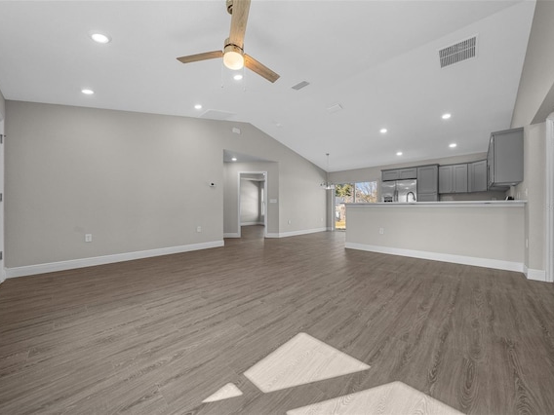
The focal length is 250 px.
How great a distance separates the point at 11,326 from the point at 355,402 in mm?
2750

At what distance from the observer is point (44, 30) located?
2375 millimetres

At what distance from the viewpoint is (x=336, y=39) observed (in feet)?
10.1

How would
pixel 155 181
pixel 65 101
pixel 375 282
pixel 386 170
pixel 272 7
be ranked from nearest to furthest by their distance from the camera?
pixel 272 7 → pixel 375 282 → pixel 65 101 → pixel 155 181 → pixel 386 170

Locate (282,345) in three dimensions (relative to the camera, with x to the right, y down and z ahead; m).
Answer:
(0.03, 0.98, 1.75)

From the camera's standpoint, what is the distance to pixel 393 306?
2.45 metres

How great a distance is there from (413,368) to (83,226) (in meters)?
4.87

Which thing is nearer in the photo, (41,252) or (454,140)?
(41,252)

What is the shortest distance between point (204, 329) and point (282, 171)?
6254mm

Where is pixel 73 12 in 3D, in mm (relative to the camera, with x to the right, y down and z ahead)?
(-1896, -1818, 2216)

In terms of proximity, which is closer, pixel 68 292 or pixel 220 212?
pixel 68 292

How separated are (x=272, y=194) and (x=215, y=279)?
15.5 ft

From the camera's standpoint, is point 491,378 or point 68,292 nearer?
point 491,378

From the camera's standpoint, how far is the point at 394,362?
61.9 inches

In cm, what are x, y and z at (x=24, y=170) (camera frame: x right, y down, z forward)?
(-383, -55, 358)

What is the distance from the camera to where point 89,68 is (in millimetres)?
3068

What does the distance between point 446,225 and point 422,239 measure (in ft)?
1.51

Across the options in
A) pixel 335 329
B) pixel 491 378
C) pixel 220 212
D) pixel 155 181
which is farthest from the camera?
pixel 220 212

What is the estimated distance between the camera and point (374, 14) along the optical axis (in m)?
2.67

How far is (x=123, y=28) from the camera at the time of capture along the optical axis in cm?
250

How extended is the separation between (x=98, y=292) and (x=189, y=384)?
2152mm

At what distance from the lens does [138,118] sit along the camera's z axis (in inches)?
183

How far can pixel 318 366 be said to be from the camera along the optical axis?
1524mm
